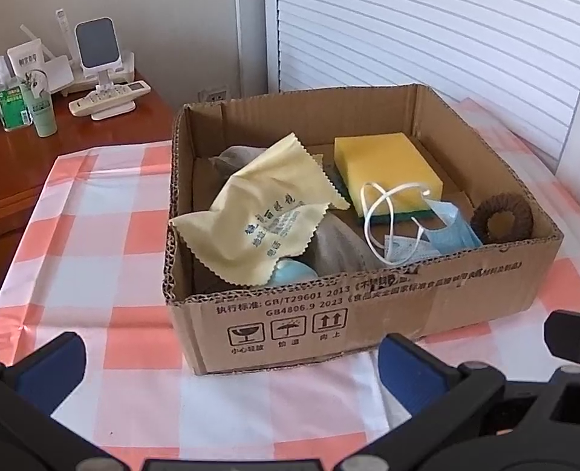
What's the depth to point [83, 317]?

Roughly 304 millimeters.

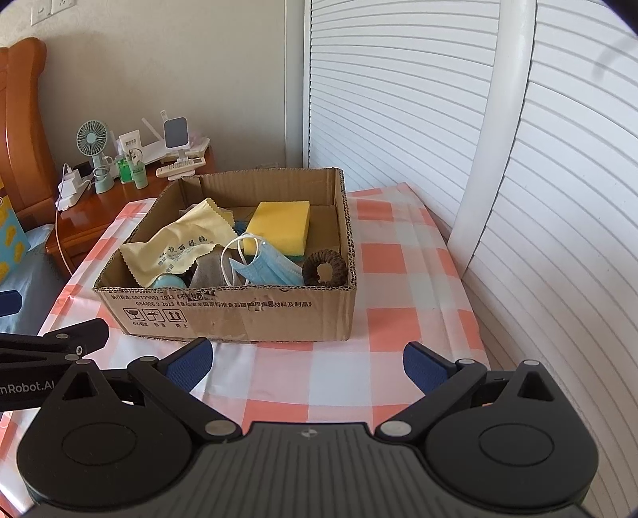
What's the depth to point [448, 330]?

Roughly 290 millimeters.

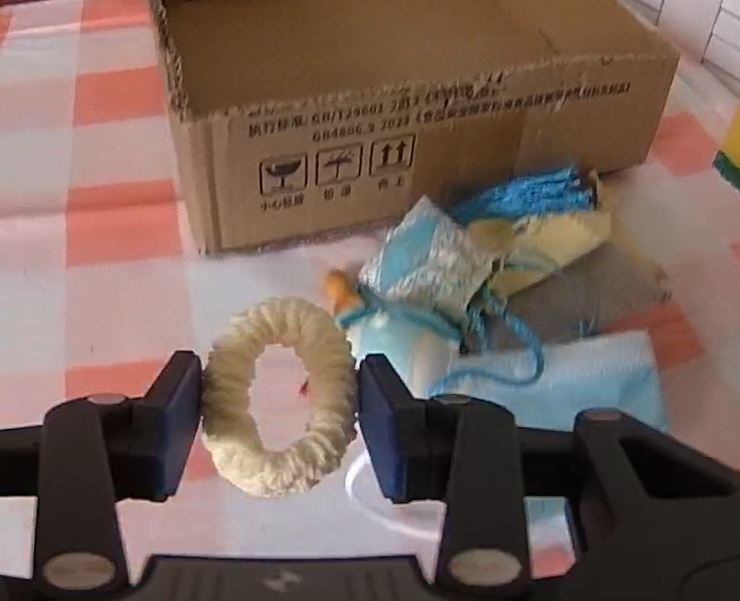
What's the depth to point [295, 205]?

Roughly 293 millimeters.

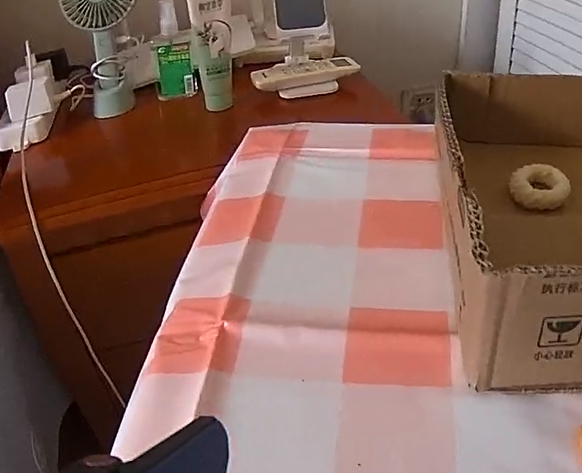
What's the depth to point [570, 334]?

Roughly 238 millimeters.

